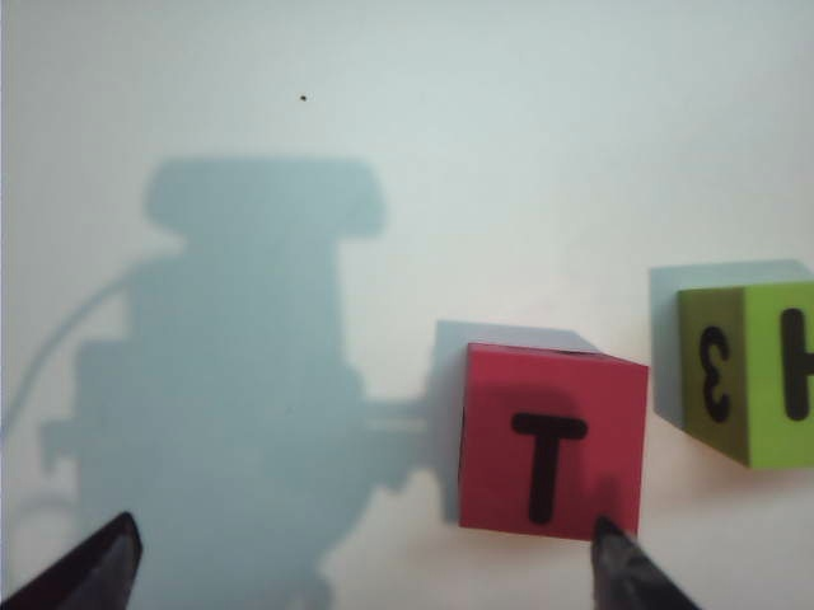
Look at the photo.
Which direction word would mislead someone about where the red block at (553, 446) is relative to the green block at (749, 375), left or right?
Right.
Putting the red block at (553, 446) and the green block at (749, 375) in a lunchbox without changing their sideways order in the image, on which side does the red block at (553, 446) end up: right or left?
Left.
